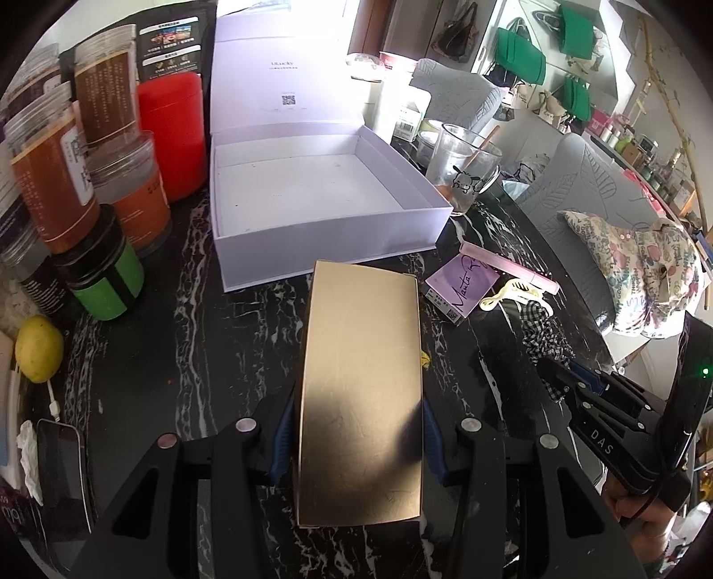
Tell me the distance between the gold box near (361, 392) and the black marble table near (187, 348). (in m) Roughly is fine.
0.16

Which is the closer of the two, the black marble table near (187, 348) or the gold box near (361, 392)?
gold box

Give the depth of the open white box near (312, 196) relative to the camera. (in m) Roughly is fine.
0.30

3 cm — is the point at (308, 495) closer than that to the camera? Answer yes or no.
No.

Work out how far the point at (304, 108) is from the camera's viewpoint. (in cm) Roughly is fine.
31

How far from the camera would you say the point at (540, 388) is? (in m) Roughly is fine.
0.22

